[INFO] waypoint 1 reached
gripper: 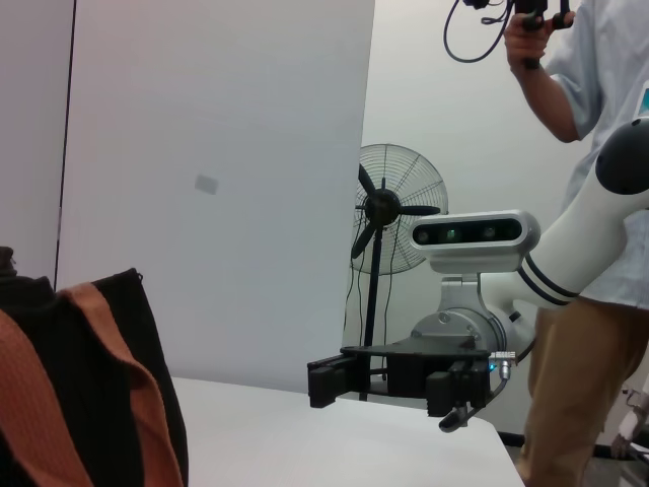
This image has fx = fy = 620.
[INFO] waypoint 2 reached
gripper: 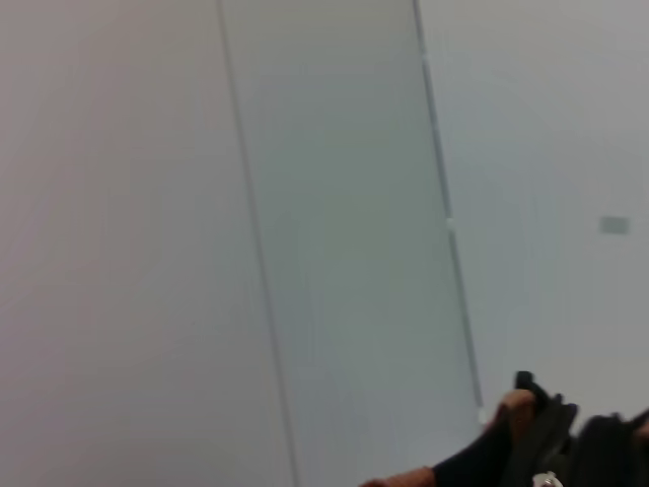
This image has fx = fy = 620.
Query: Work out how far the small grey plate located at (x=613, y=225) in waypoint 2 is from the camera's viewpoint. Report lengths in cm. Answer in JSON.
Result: {"value_cm": 72}
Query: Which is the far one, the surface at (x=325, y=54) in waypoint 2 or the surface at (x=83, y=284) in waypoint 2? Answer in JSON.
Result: {"value": "surface at (x=325, y=54) in waypoint 2"}
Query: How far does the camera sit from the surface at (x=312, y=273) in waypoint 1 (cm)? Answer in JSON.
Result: {"value_cm": 81}
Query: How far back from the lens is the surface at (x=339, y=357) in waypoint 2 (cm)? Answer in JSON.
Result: {"value_cm": 58}
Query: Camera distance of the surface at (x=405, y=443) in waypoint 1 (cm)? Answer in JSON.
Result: {"value_cm": 68}
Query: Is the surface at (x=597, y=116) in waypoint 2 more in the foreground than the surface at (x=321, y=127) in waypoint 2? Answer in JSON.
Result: {"value": false}
